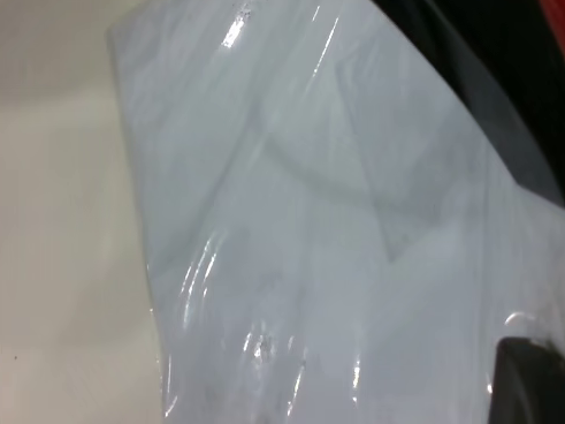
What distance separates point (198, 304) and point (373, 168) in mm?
89

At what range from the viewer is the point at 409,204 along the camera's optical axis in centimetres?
24.4

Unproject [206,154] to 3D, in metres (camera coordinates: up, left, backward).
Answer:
(0.025, 0.033, -0.304)

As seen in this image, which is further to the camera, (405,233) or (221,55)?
(221,55)

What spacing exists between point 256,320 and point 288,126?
0.08m

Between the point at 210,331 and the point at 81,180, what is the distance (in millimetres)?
115

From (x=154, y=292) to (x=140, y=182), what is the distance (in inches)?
2.14

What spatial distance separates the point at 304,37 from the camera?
295 millimetres

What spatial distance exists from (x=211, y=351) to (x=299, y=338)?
3.9 centimetres

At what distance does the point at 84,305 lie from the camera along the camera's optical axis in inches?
12.32

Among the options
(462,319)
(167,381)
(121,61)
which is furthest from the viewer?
(121,61)

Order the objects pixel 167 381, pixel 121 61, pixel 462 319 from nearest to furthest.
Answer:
pixel 462 319
pixel 167 381
pixel 121 61

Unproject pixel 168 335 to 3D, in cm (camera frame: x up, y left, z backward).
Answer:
(-5.0, 4.6, -28.4)

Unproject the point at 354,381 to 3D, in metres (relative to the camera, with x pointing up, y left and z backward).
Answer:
(-0.057, -0.024, -0.235)

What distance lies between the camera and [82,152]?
0.35 m

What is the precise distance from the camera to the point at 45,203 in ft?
1.14

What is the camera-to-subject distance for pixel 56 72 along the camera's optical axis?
0.38 metres

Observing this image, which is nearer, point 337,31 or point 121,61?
point 337,31

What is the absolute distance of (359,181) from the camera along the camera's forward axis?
25.8 centimetres

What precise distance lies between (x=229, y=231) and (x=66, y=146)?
0.393ft

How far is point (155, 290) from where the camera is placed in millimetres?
295

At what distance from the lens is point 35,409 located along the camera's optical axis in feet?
1.01

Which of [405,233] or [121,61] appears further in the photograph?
[121,61]
